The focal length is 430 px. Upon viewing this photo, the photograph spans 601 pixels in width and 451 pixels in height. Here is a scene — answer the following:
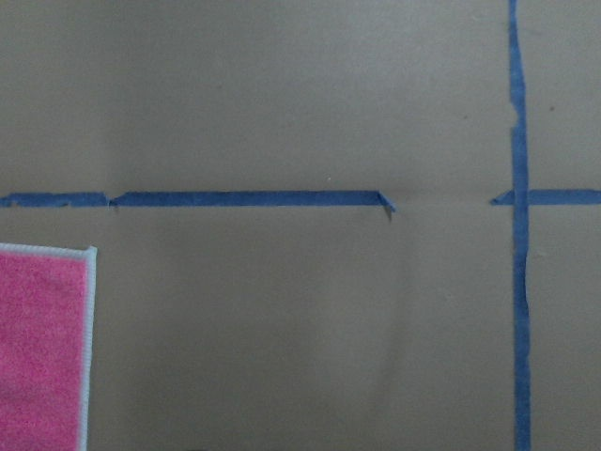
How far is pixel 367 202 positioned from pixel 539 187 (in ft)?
0.366

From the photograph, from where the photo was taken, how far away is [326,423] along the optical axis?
285 millimetres

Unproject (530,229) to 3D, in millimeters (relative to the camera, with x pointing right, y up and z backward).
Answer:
(148, -4, -281)

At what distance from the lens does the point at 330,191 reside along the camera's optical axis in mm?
287

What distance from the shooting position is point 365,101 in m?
0.287

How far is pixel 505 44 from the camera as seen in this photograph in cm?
28.4

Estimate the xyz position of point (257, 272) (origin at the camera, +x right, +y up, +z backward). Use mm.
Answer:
(-29, -32, -288)

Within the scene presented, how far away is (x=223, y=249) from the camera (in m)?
0.289

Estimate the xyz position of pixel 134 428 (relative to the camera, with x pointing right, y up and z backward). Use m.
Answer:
(-0.112, -0.137, -0.290)

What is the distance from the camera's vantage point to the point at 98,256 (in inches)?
11.50

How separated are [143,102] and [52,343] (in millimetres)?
173

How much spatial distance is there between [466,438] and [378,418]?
58 millimetres

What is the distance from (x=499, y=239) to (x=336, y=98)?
14.1 centimetres

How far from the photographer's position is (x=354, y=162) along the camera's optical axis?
28.6 centimetres

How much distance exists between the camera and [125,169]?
29.2cm

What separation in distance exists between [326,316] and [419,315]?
61mm

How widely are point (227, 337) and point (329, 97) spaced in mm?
173

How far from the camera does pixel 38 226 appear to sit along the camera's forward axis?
0.964 ft
